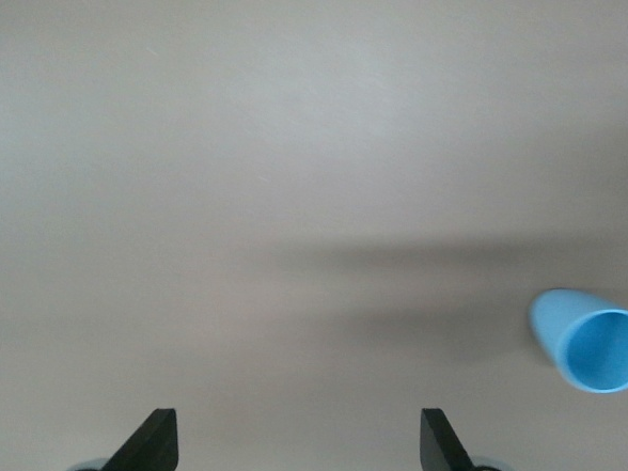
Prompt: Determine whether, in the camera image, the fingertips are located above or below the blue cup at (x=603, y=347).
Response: below

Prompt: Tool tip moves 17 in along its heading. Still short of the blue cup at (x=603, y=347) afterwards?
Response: no

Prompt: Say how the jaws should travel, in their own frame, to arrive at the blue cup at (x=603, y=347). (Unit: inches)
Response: right by 11.3, down by 1.8 and forward by 9.5

